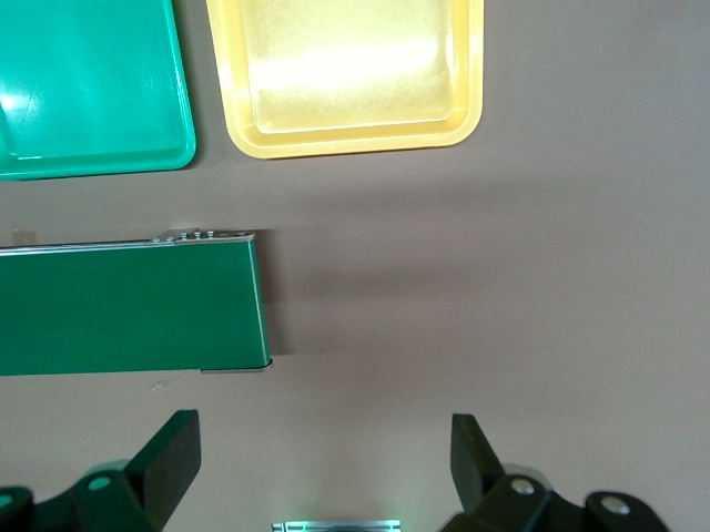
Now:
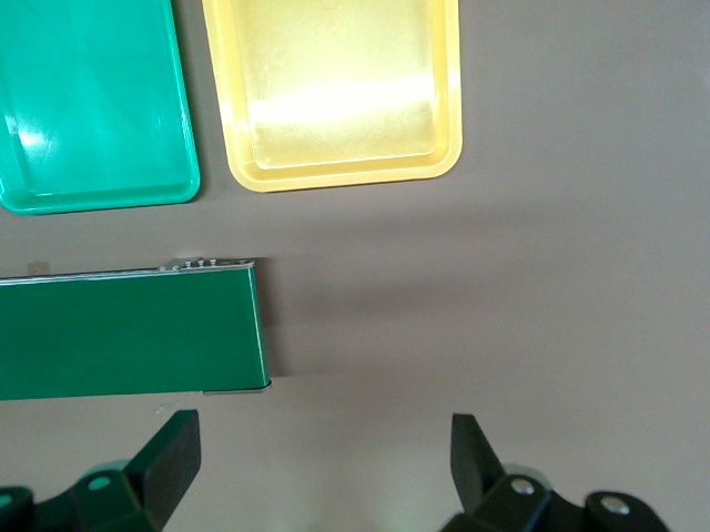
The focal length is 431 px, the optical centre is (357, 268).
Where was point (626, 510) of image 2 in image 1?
on the gripper
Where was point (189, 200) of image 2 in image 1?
[184, 166]
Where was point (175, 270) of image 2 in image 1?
[170, 242]
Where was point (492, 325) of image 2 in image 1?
[504, 304]
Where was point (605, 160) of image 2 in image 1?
[635, 129]
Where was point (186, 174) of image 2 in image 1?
[181, 138]
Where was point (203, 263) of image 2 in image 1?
[200, 234]
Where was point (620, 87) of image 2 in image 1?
[658, 47]
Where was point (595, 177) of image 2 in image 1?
[623, 149]
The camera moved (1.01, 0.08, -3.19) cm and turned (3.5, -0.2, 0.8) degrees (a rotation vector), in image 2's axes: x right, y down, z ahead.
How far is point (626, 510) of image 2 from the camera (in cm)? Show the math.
In image 1: it moves with the camera, so can't triangulate
Depth by eye ≈ 9.2 cm
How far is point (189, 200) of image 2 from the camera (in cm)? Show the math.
In image 1: (184, 166)
Lens distortion: small
Corrected for the turn = (184, 166) rotated by (-3.5, 0.2, -0.8) degrees = (187, 196)
Shift in y = 196 - 200 = -4 px, too small to triangulate
Depth by eye ≈ 50.9 cm
